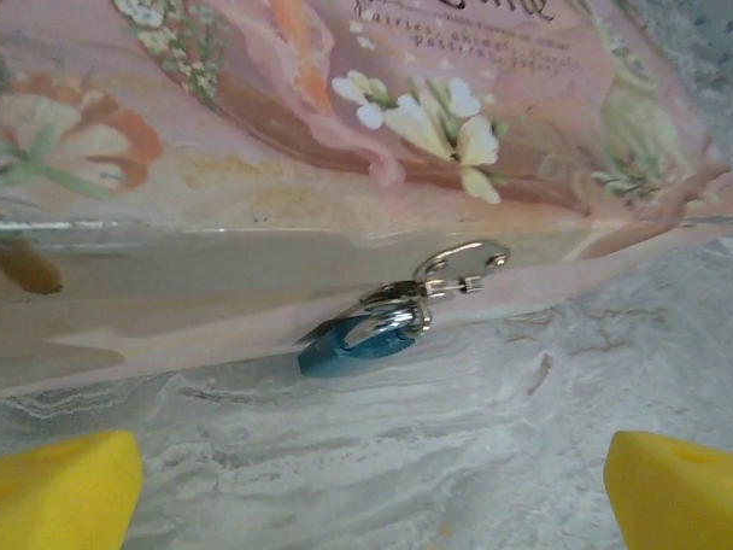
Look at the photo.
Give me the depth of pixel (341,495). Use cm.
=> About 13.9 cm
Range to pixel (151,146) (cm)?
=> About 6.2 cm
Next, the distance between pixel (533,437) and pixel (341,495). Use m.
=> About 0.083 m
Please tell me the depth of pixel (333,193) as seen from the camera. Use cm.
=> About 7.3 cm
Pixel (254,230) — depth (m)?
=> About 0.064 m
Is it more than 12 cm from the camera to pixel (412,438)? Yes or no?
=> Yes
